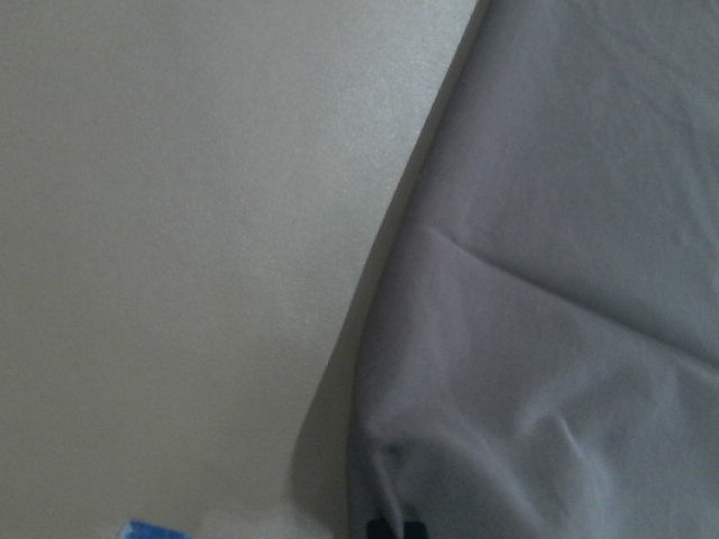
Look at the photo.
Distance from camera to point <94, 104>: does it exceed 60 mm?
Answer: Yes.
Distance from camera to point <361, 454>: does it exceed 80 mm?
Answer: Yes.
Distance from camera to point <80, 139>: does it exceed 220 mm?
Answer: No.
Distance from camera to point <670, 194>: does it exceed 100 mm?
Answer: Yes.
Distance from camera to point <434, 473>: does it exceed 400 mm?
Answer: No.
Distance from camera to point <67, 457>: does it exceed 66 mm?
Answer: Yes.
